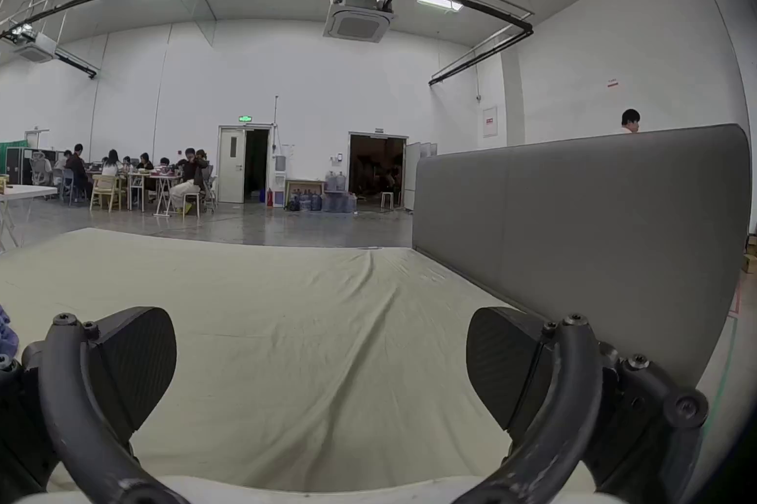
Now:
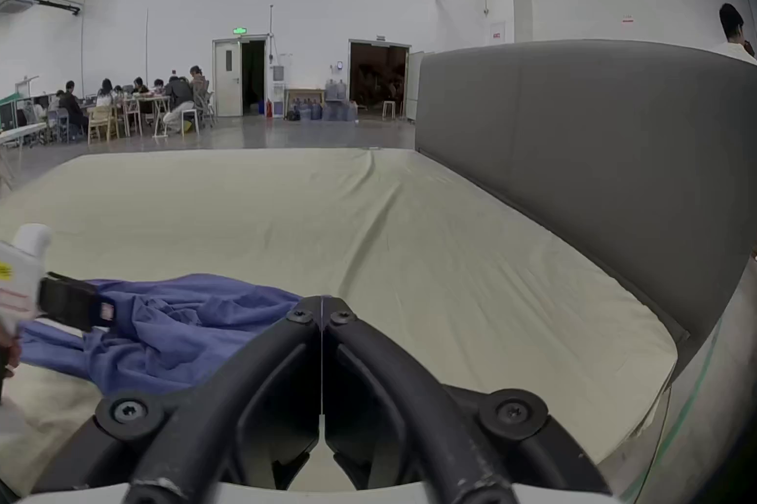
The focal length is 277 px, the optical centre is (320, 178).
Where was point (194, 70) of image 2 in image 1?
[199, 153]
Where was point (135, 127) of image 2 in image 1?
[137, 201]
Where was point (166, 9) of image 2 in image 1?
[178, 89]
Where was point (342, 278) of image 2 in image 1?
[344, 379]
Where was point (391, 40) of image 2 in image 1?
[389, 132]
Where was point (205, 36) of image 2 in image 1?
[212, 121]
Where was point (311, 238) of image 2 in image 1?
[315, 341]
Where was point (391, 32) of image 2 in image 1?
[388, 126]
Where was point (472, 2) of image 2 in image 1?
[465, 89]
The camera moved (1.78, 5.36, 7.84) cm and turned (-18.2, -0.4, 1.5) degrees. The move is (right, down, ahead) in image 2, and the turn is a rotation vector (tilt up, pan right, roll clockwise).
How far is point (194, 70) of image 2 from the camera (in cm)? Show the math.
In image 1: (199, 153)
Lens distortion: too large to triangulate
Depth ~ 513.2 cm
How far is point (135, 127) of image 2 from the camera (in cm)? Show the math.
In image 1: (137, 201)
Lens distortion: too large to triangulate
Depth ~ 490.9 cm
